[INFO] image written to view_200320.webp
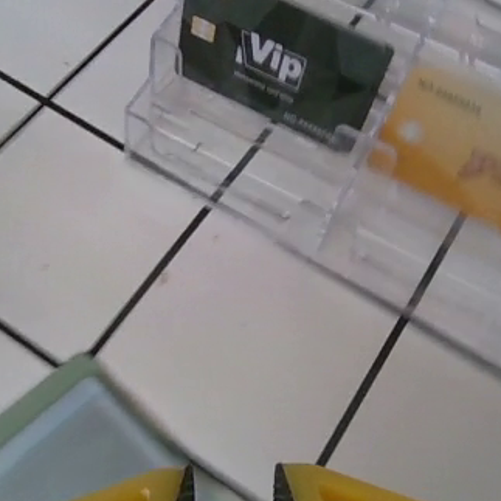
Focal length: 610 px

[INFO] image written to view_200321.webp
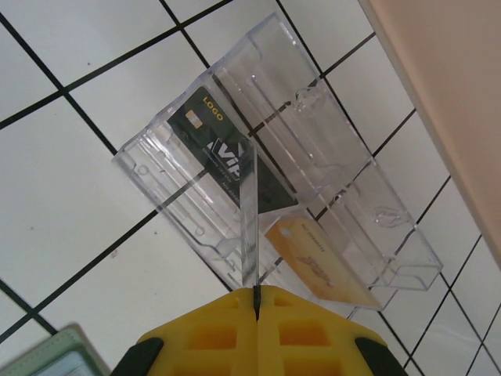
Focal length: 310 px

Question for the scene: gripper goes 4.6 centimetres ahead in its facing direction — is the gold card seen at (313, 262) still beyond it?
Yes.
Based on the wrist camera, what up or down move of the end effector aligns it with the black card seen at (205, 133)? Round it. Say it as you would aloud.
Up two centimetres.
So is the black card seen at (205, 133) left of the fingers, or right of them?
Left.
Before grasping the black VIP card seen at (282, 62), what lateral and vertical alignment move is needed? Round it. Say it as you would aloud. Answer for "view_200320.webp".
Right two centimetres, up four centimetres.
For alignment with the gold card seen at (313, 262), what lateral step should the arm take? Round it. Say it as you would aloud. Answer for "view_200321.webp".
Right four centimetres.
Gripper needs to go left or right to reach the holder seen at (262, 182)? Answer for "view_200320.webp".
Right.
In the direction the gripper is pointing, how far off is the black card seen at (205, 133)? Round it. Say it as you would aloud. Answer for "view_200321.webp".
Twelve centimetres.
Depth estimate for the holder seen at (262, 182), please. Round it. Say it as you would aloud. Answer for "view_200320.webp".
Twenty-eight centimetres.
